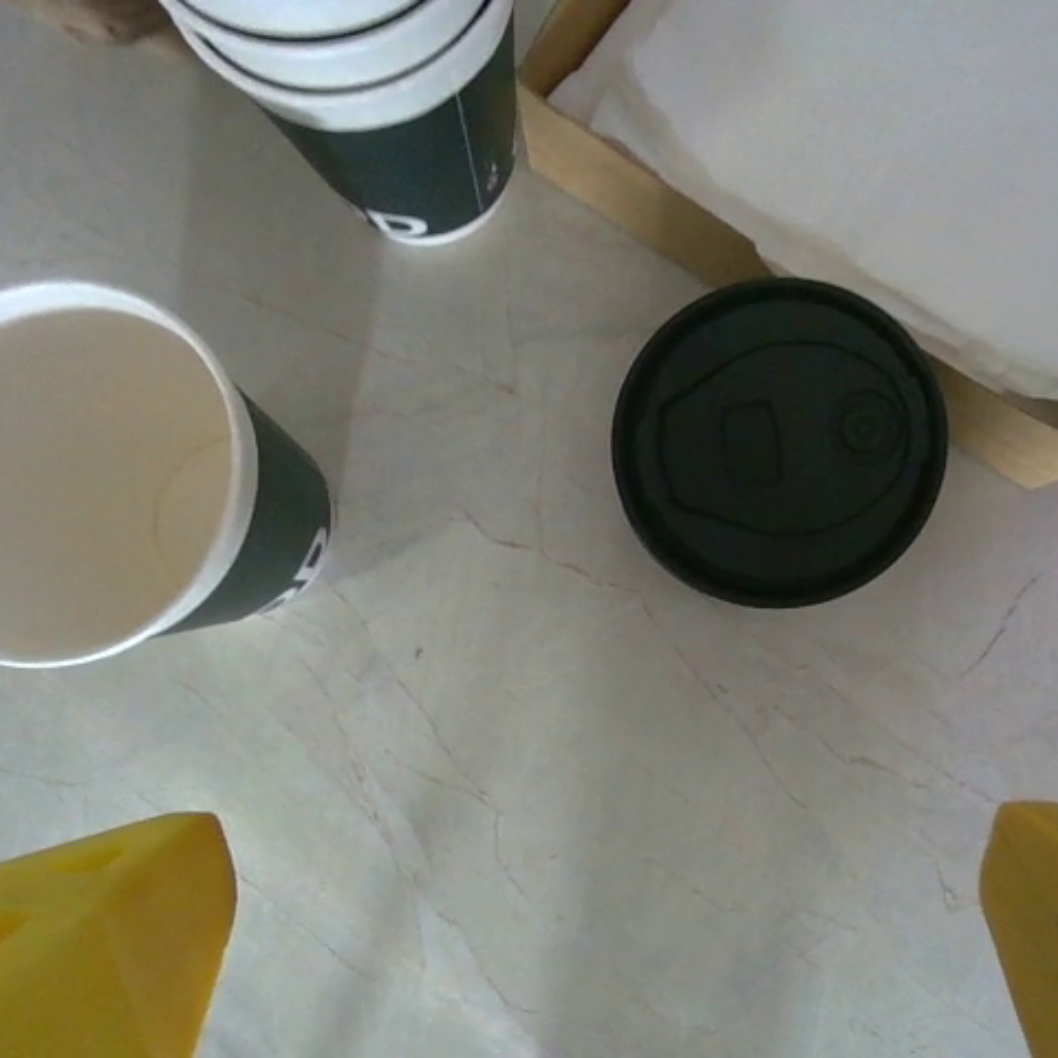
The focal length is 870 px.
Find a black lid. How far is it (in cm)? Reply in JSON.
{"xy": [781, 439], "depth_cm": 22.0}
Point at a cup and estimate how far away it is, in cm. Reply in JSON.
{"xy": [104, 501], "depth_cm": 26.5}
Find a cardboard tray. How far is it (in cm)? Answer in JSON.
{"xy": [1001, 430], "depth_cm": 26.5}
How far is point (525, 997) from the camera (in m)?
0.282
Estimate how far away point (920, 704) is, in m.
0.290
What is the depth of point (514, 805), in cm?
28.9
